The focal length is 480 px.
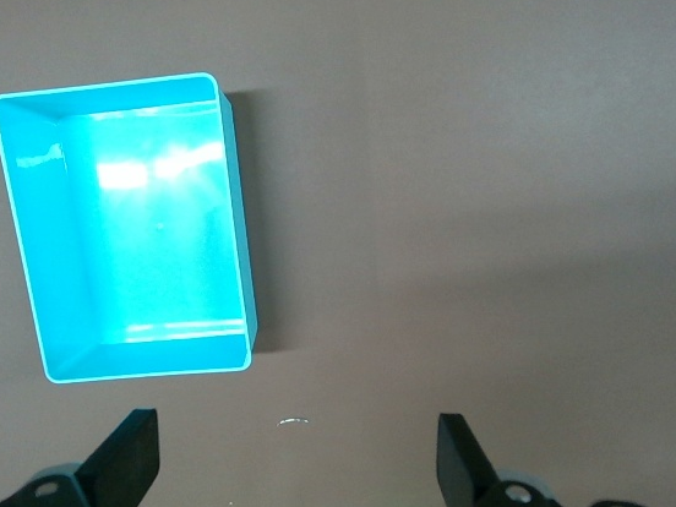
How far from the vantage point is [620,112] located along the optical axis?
1.884 ft

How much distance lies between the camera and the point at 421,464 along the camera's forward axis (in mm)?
655

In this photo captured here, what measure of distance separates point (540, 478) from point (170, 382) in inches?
20.81

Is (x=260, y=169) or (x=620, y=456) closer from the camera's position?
(x=260, y=169)

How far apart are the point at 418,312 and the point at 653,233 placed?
12.17 inches

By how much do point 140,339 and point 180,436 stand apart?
0.150m

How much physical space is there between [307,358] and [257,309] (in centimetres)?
9.4

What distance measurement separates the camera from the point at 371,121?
57.9 cm

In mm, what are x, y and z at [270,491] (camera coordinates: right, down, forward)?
(-97, 339, 664)

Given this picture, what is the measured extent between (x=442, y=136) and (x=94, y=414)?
1.960 ft

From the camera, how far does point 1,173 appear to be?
59.3 centimetres

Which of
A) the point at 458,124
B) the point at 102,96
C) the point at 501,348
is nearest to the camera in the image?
the point at 102,96

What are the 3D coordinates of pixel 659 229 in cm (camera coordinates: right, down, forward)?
(40.2, -3.0, 59.7)

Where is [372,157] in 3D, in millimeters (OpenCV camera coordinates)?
(42, -118, 586)

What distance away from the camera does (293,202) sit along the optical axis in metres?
0.596

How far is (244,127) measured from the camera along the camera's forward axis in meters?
0.581

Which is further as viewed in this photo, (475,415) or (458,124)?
(475,415)

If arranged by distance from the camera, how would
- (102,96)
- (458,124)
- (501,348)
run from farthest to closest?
(501,348) > (458,124) > (102,96)

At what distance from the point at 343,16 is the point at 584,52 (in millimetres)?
287

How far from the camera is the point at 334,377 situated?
63.4 centimetres

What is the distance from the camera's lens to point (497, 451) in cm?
65.0

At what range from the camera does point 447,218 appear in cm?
59.8

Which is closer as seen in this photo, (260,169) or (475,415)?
(260,169)
